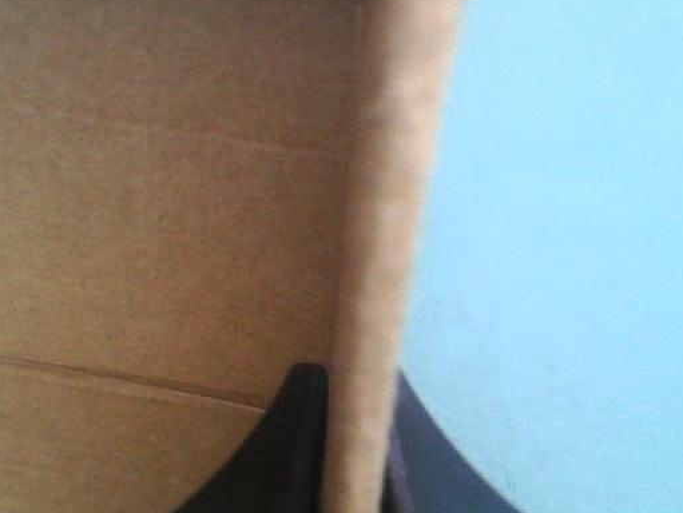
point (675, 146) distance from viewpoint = 23 centimeters
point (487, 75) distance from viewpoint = 24 centimeters
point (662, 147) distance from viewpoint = 23 centimeters
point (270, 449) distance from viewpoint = 9 centimeters
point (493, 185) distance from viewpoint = 23 centimeters
